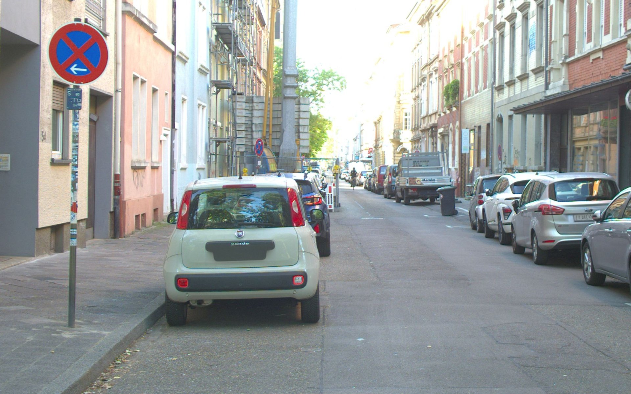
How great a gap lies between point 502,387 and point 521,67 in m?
39.2

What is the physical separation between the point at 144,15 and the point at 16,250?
28.1 ft

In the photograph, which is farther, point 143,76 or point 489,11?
point 489,11

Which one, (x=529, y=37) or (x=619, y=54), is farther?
(x=529, y=37)

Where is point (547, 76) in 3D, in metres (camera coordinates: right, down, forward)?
(8.41, -4.17, 40.54)

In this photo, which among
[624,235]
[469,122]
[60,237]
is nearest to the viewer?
[624,235]

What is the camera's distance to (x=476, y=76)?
6130 centimetres

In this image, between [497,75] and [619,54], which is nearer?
[619,54]

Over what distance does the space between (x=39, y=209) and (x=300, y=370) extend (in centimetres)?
907

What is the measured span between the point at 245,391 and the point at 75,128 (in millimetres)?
11755

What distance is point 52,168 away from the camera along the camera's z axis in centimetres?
1737

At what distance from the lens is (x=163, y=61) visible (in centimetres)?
2812

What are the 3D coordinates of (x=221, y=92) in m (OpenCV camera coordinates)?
(-3.24, -3.52, 39.66)

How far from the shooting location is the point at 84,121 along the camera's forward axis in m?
19.7

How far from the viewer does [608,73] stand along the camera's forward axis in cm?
3163

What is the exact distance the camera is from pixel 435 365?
922 cm

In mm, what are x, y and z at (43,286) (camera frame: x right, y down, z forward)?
(-3304, 1142, 13773)

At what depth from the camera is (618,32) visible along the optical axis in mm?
30567

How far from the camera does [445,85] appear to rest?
76.8 metres

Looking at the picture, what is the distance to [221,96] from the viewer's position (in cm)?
3965

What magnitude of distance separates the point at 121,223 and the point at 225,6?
2235 centimetres

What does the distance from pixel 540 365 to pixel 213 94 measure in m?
30.6

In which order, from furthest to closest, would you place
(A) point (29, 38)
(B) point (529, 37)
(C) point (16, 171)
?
1. (B) point (529, 37)
2. (C) point (16, 171)
3. (A) point (29, 38)
